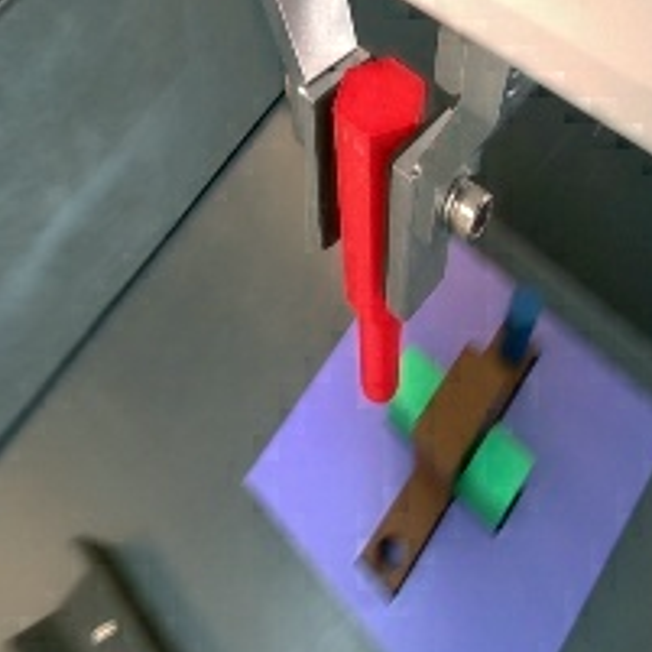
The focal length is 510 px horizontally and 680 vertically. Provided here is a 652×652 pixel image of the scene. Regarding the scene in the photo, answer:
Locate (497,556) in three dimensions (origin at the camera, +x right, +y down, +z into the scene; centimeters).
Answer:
(12.1, 12.2, 34.6)

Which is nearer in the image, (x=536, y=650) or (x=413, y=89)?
(x=413, y=89)

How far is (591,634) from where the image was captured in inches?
14.37

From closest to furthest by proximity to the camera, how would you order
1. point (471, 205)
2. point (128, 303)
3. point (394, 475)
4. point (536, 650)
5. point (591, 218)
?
point (471, 205), point (536, 650), point (394, 475), point (591, 218), point (128, 303)

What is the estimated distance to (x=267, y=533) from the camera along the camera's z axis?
1.427 ft

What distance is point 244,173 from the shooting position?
1.864ft

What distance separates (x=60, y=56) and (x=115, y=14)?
0.203 feet

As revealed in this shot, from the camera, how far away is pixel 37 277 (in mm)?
509

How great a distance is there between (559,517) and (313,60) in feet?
1.03

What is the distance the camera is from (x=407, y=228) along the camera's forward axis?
117 millimetres

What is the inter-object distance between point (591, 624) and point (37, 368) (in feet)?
1.74

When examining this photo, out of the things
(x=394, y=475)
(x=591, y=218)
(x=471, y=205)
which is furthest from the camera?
(x=591, y=218)

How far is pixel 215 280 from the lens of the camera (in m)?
0.53

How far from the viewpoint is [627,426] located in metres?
0.36

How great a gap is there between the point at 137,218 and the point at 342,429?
0.29 meters

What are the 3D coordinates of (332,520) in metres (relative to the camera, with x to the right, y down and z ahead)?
(0.005, 0.110, 0.376)

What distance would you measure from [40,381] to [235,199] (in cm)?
24.1

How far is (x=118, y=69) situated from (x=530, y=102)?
0.40m

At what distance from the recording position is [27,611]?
0.45 meters

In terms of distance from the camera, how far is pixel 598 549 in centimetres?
33.5

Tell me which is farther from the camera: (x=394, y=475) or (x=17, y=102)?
(x=17, y=102)

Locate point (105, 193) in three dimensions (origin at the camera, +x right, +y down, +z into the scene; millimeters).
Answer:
(-224, -101, 528)

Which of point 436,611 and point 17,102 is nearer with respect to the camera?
point 436,611
